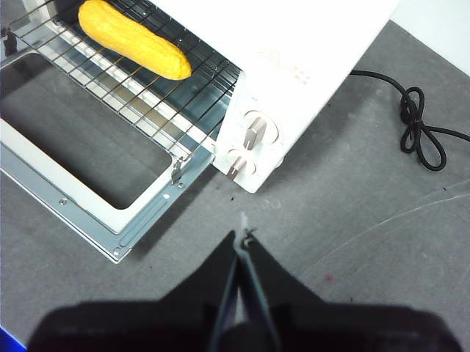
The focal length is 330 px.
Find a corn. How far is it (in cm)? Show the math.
Position in the image: (133, 40)
Edges: (125, 56), (144, 26)
Size in the image = √((144 − 125)² + (56 − 26)²) = 36 px
Actual size ≈ 3.9 cm
Depth = focal length × actual size / size in the image = 330 × 3.9 / 36 = 35.8 cm
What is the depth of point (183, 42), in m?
0.48
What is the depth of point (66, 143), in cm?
40.8
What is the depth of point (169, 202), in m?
0.37
